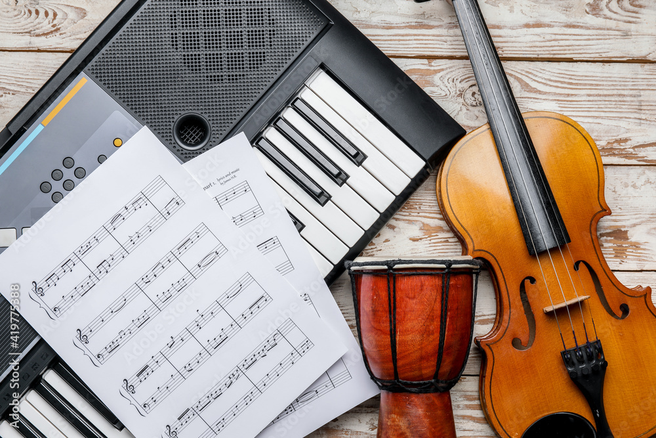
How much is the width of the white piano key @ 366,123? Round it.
2 centimeters

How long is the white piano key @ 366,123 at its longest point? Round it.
14 centimeters

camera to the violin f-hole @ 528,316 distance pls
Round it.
54 centimeters

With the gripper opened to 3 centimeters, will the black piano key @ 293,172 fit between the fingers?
yes

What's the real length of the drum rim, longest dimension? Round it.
12 centimeters

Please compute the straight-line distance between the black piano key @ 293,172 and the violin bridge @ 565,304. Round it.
28 centimeters

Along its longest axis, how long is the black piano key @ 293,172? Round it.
9 centimeters

